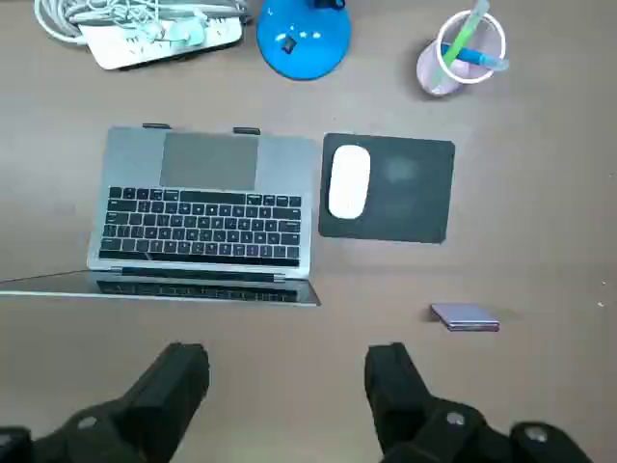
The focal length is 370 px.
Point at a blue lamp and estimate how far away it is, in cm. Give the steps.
Position in the image: (303, 34)
Edges: (257, 40), (350, 40)
Size in pixels = 350 - 257 = 93 px
Physical size ~ 13.8 cm
Distance = focal length * physical size / size in pixels = 370 * 13.8 / 93 = 54.9 cm
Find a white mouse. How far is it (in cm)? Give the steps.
Position in the image: (352, 159)
Edges: (344, 218), (354, 146)
Size in pixels = sqrt((354 - 344)**2 + (218 - 146)**2) = 73 px
Physical size ~ 11.0 cm
Distance = focal length * physical size / size in pixels = 370 * 11.0 / 73 = 55.8 cm
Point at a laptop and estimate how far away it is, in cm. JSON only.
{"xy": [204, 217], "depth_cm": 52.9}
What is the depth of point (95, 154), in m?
0.579
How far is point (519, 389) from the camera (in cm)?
65.1
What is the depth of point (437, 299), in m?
0.624
